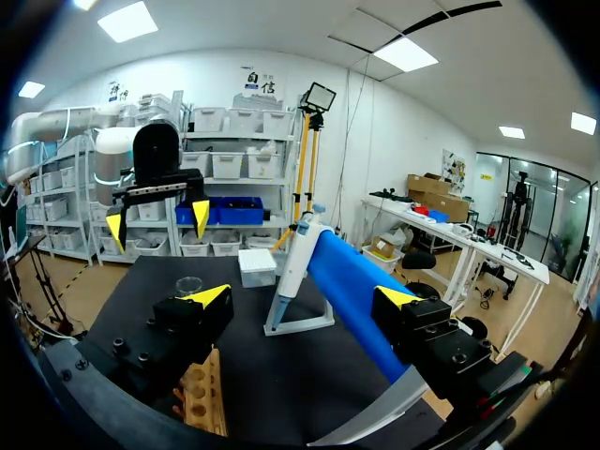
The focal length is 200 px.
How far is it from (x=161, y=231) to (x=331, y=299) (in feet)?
7.373

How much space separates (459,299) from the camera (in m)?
1.509

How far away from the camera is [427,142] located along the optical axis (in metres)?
2.992

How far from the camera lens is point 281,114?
1.632 m

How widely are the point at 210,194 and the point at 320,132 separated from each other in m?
1.544

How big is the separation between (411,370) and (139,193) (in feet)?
1.100

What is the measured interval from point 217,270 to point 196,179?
18.38 inches

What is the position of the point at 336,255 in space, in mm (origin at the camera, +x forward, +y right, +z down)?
(232, 38, 43)

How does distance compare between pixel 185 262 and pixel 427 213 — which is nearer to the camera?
pixel 185 262

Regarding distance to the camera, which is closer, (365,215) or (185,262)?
(185,262)

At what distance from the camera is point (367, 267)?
0.601 ft

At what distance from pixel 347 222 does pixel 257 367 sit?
2672 millimetres

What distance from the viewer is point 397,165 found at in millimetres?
2888

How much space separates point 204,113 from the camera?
1.403 meters

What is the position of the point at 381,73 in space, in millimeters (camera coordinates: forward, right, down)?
(2137, 1117, -2114)

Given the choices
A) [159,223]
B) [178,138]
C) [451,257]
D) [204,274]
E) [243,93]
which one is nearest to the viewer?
[178,138]

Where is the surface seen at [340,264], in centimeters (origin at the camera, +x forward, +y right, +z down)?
(21.8, 4.2, 5.2)

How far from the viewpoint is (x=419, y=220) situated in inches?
64.14

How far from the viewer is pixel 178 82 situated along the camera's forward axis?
1583mm

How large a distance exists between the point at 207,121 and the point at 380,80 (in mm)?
2580

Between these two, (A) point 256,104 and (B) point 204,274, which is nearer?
(B) point 204,274

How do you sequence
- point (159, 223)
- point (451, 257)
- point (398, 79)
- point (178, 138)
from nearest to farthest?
point (178, 138), point (159, 223), point (398, 79), point (451, 257)

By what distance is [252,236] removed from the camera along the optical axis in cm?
220.4
